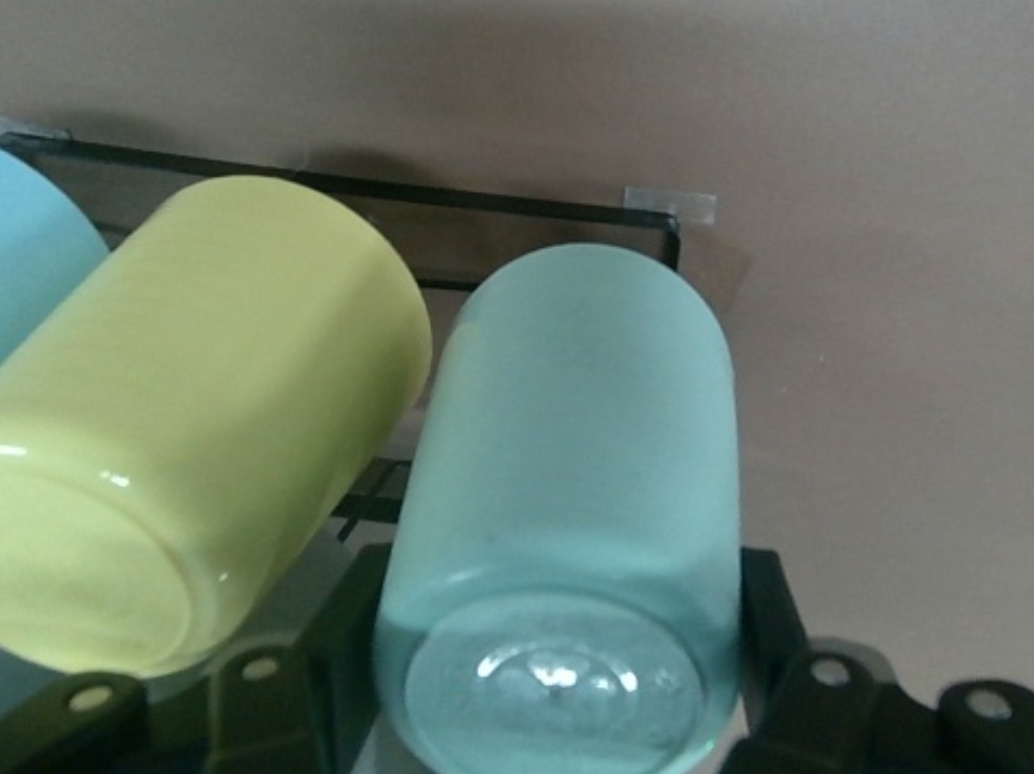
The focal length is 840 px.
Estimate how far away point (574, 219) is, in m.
0.28
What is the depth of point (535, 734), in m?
0.13
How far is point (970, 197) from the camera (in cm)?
27.6
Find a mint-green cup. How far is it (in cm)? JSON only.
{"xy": [563, 522], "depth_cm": 12.5}
